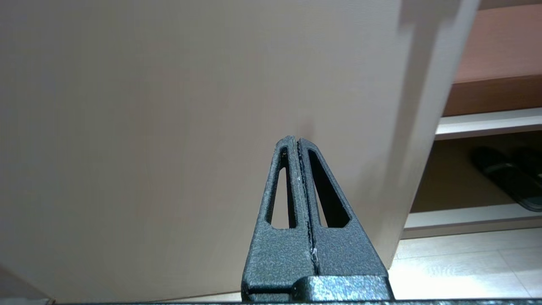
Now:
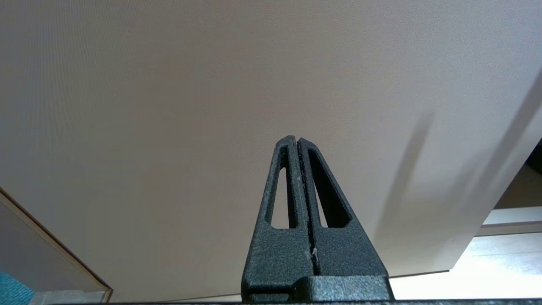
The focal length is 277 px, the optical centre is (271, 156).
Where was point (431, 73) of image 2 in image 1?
[299, 82]
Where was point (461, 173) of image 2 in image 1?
[363, 177]
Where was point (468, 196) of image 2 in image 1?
[378, 199]
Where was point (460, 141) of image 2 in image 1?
[350, 146]
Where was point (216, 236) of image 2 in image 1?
[140, 239]
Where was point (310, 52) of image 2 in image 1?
[174, 64]
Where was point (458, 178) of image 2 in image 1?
[362, 182]
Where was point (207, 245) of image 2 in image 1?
[134, 247]
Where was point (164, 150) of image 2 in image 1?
[65, 157]
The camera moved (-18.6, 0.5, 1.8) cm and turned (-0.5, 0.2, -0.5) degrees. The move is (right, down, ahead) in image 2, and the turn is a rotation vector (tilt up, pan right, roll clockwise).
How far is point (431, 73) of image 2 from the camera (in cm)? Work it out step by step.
Match in image 1: (299, 82)
Lens distortion: small
Without the rotation = (299, 82) rotated by (0.5, -0.2, 0.5) degrees = (299, 80)
Shift in x = 299 - 431 = -132 px
Pixels from centre = 299 - 271 = 28 px
Depth = (focal length × move right - pixels from centre × move ahead) / shift = (277 × (-18.6) - 28 × 1.8) / (-132) = (-5152.2 - 50.4) / (-132) = -5202.6 / (-132) = 39.4 cm
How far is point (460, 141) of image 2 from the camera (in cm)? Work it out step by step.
Match in image 1: (350, 146)
Lens distortion: small
Without the rotation = (350, 146) rotated by (0.5, -0.2, 0.5) degrees = (349, 144)
Shift in x = 349 - 460 = -111 px
Pixels from centre = 349 - 271 = 78 px
Depth = (focal length × move right - pixels from centre × move ahead) / shift = (277 × (-18.6) - 78 × 1.8) / (-111) = (-5152.2 - 140.4) / (-111) = -5292.6 / (-111) = 47.7 cm
